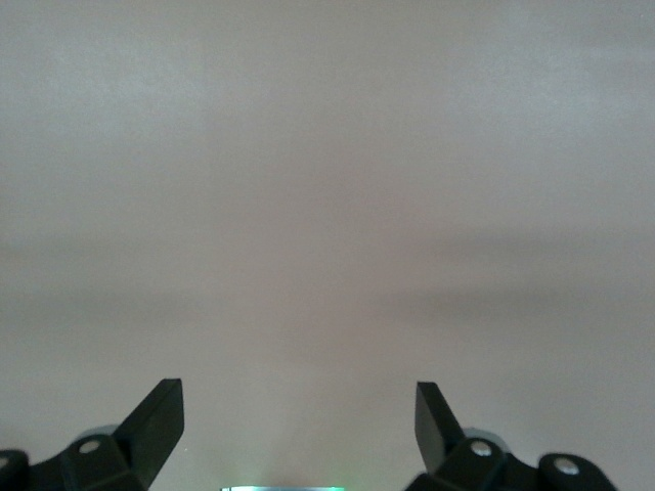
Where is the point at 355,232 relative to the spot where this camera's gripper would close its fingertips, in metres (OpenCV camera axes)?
(0.044, -0.078, 0.348)

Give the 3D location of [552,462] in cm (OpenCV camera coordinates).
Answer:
(5.5, 5.4, 9.8)

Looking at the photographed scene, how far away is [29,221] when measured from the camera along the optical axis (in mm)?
507

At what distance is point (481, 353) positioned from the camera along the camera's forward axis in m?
0.55

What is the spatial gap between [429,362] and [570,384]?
0.21 m

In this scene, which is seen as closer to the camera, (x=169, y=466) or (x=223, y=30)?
(x=223, y=30)

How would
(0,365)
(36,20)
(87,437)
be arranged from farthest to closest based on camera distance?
(0,365), (36,20), (87,437)

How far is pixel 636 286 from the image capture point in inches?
20.69

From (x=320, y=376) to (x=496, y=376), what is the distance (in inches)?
9.83

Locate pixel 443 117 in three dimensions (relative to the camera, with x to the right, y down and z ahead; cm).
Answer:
(13.8, -15.8, 48.0)

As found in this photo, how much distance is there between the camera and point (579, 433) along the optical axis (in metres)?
0.58

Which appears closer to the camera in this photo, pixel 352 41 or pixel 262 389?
pixel 352 41

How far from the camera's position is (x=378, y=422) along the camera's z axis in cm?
57.6

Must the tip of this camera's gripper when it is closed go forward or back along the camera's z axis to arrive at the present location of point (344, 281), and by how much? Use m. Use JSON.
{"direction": "forward", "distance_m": 0.363}

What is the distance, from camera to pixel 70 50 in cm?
46.1

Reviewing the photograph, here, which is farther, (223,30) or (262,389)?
(262,389)

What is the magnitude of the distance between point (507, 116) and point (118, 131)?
18.72 inches

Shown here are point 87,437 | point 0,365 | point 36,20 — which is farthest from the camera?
point 0,365

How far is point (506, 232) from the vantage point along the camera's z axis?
1.678ft

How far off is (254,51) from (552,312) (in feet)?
1.67

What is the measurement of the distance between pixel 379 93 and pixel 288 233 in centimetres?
20.5

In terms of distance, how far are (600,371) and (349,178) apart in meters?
0.45

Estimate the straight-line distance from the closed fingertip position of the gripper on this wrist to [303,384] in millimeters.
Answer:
421

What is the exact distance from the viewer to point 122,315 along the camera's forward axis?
53.7cm

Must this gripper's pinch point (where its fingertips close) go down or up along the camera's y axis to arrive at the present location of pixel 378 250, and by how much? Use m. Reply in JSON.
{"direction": "up", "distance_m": 0.056}

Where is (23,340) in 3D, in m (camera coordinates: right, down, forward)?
(-0.428, 0.130, 0.546)

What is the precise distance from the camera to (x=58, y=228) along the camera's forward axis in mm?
509
